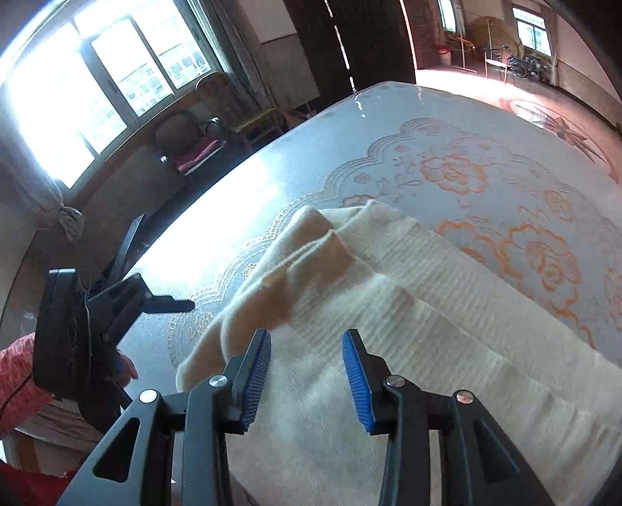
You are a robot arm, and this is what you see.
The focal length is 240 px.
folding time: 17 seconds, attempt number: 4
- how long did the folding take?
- the folding took 17 seconds.
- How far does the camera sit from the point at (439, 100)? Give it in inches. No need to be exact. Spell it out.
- fourteen inches
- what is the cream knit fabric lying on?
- a table with a floral covering
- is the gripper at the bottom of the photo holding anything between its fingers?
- no, its fingers are open with nothing gripped between them.
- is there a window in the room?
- yes, there's a bright window at the upper left.
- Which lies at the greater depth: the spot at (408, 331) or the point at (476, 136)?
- the point at (476, 136)
